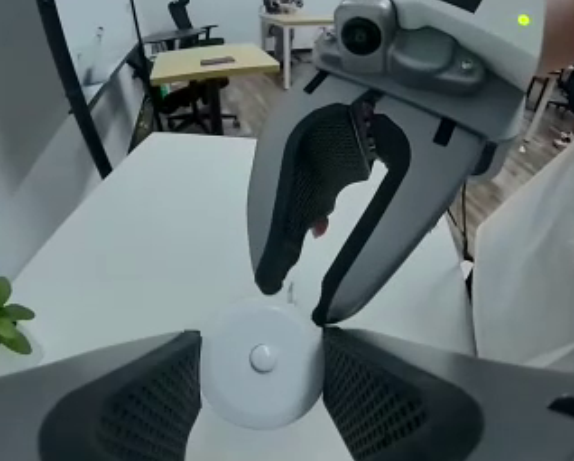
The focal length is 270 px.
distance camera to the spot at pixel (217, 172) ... 46.9 centimeters
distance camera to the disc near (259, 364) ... 9.3 centimeters
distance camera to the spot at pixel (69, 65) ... 42.6 centimeters
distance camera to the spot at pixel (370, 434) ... 7.0 centimeters
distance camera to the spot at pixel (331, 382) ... 9.3 centimeters
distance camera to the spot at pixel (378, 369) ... 6.7 centimeters
